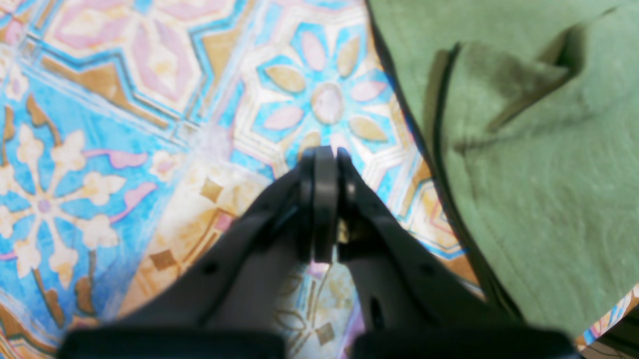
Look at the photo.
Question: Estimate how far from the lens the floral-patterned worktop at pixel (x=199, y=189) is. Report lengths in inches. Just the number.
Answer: 4.5

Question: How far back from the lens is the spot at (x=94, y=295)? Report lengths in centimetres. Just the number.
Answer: 11.3

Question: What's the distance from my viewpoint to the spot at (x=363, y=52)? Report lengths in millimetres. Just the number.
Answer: 116

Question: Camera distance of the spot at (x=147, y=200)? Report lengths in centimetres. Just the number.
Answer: 11.2

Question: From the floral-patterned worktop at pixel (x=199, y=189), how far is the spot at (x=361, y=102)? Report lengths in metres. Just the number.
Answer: 0.078

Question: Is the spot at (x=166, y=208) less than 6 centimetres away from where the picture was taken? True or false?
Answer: False.

